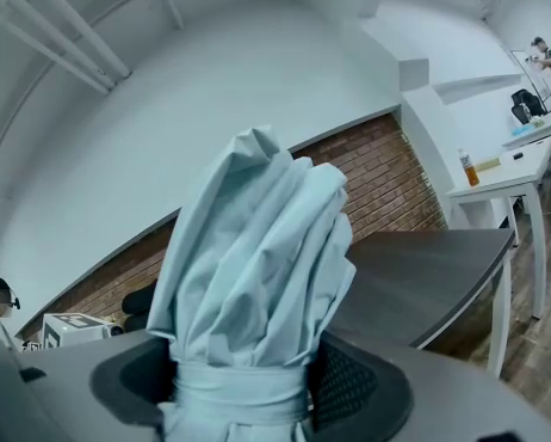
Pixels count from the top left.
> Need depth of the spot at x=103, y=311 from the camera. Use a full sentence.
From the viewpoint of this photo, the spot at x=103, y=311 is 96.4 centimetres away.
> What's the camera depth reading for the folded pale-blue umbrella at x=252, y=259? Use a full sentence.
Looking through the camera, the folded pale-blue umbrella at x=252, y=259 is about 6.5 centimetres away.
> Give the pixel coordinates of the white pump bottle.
I don't see a white pump bottle.
